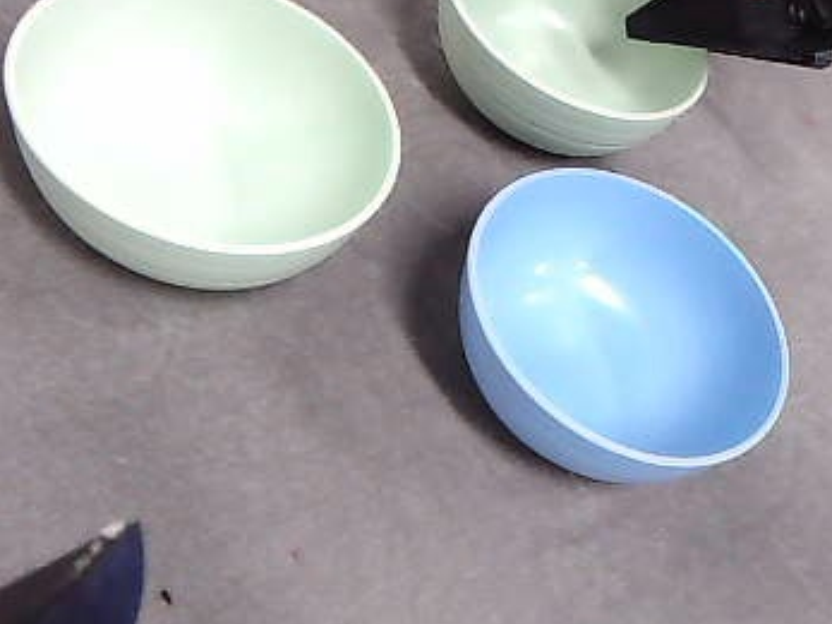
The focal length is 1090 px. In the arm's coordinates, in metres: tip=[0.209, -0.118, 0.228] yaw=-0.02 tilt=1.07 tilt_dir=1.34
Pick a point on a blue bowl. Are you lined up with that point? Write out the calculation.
Blue bowl: pixel (626, 346)
Where the gripper would land if it went straight down: below the picture
Error right in the picture ≈ 0.133 m
Error up in the picture ≈ 0.228 m
Picture right, in the arm's axes = (cos(yaw), sin(yaw)) = (cos(-0.02), sin(-0.02)) = (1.000, -0.020)
Picture up, in the arm's axes = (-sin(yaw), cos(yaw)) = (0.020, 1.000)
Move = error right × picture right + error up × picture up = 0.133 × (1.000, -0.020) + 0.228 × (0.020, 1.000) = (0.138, 0.225) m
New position = tip + move = (0.209, -0.118) + (0.138, 0.225) = (0.347, 0.107) m
Distance to move = √(0.138² + 0.225²) = 0.264 m
Lined up (within 0.02 m)? 0.264 ≥ 0.02, so no
